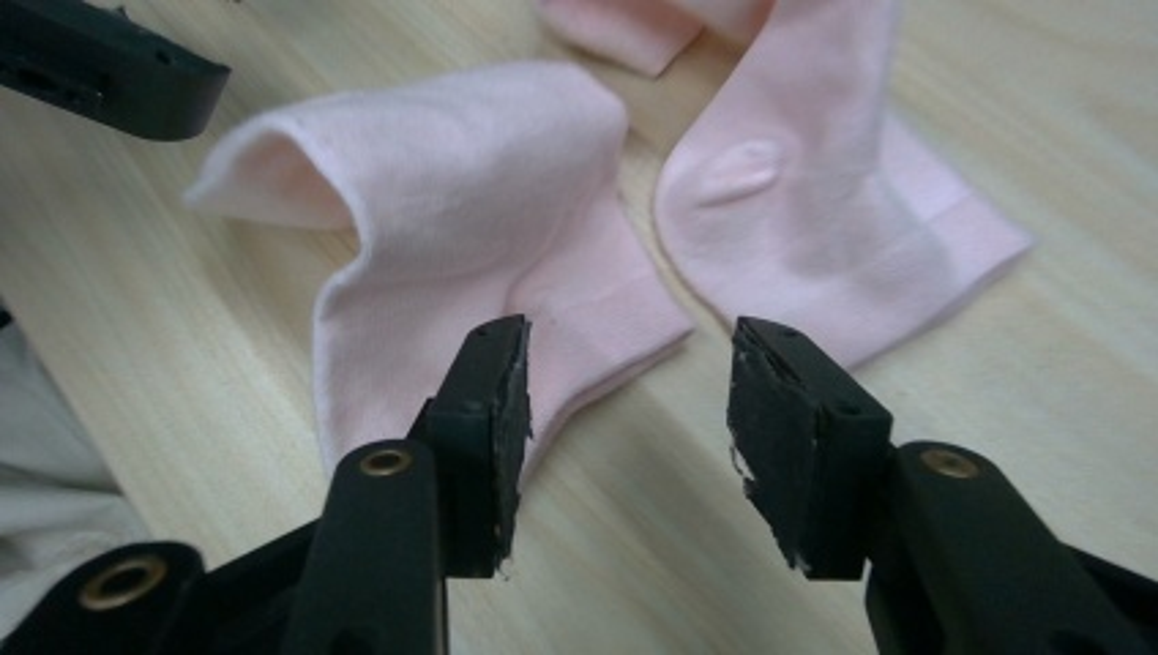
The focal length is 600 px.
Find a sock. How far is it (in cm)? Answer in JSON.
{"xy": [801, 246], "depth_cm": 13.9}
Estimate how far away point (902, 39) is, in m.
0.163
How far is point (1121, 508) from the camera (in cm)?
12.4
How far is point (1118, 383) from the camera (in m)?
0.131
